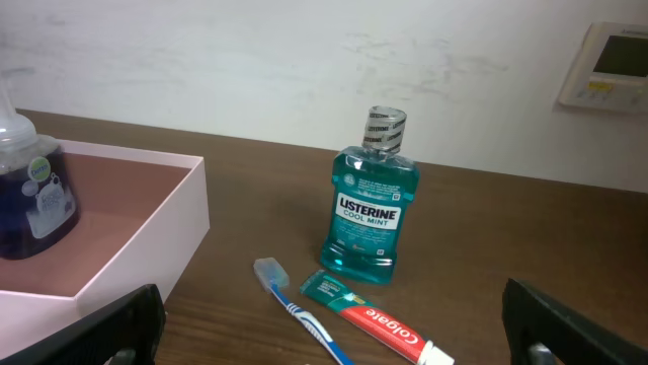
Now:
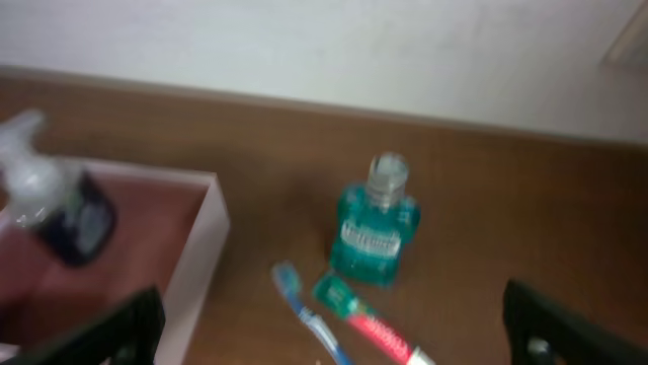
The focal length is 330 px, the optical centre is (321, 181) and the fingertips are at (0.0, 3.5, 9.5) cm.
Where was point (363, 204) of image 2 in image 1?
[361, 155]
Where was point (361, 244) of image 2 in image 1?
[358, 216]
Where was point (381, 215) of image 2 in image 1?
[379, 168]
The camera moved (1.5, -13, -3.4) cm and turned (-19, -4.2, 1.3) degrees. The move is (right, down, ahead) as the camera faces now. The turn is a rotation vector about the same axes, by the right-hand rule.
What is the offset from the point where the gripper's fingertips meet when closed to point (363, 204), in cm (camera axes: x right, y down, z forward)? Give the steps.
In image 1: (361, 155)
Lens distortion: small
Without the rotation = (361, 155) rotated by (19, 4.2, -1.3) degrees = (389, 35)
Disparity in y = 35 − 204 = -169 px
Pixels from centre = 35 − 181 = -146 px
Depth = (focal length × move down − pixels from centre × move ahead) ÷ disparity = (330 × (-13) − (-146) × (-3.4)) ÷ (-169) = (-4290 − 496.4) ÷ (-169) = -4786.4 ÷ (-169) = 28.3 cm
Right of the camera = (x − centre x) × depth ÷ focal length = (363 − 321) × 28.3 ÷ 330 = 3.6 cm
Down from the camera = (y − centre y) × depth ÷ focal length = (204 − 181) × 28.3 ÷ 330 = 2.0 cm
Offset = (right, down, depth) − fingertips = (3.6, 2.0, 28.3) − (0.0, 3.5, 9.5) = (3.6, -1.5, 18.8) cm
Would closing now pinch that exact spot? no
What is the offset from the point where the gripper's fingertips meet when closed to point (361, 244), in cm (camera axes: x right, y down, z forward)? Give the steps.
In image 1: (358, 216)
Lens distortion: small
Without the rotation = (358, 216) rotated by (19, 4.2, -1.3) degrees = (384, 104)
Disparity in y = 104 − 244 = -140 px
Pixels from centre = 104 − 181 = -77 px
Depth = (focal length × move down − pixels from centre × move ahead) ÷ disparity = (330 × (-13) − (-77) × (-3.4)) ÷ (-140) = (-4290 − 261.8) ÷ (-140) = -4551.8 ÷ (-140) = 32.5 cm
Right of the camera = (x − centre x) × depth ÷ focal length = (361 − 321) × 32.5 ÷ 330 = 3.9 cm
Down from the camera = (y − centre y) × depth ÷ focal length = (244 − 181) × 32.5 ÷ 330 = 6.2 cm
Offset = (right, down, depth) − fingertips = (3.9, 6.2, 32.5) − (0.0, 3.5, 9.5) = (3.9, 2.7, 23.0) cm
Would closing now pinch that exact spot? no
